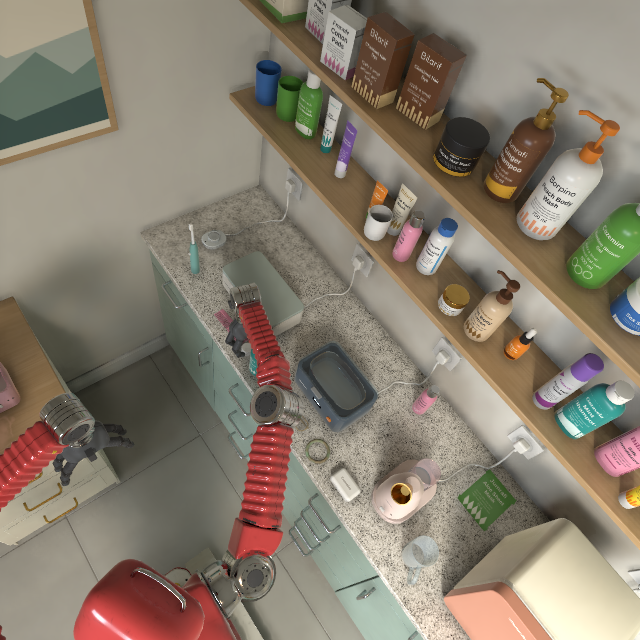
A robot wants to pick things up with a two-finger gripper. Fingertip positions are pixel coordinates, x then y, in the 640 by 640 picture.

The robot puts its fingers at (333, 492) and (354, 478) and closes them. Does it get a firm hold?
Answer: Yes

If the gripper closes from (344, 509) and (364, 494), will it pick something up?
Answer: No

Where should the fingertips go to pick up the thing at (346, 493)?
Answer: [[333, 493], [353, 476]]

